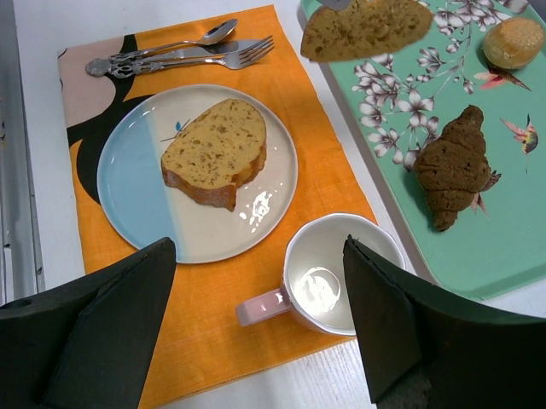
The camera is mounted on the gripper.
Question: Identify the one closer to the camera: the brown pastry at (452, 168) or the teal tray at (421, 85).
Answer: The brown pastry

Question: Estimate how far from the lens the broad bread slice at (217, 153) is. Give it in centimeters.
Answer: 33.6 centimeters

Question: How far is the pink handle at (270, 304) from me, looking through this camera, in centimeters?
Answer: 22.5 centimeters

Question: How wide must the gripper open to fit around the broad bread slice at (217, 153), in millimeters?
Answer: 87 millimeters

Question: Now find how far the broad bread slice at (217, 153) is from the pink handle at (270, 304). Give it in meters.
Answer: 0.172 meters

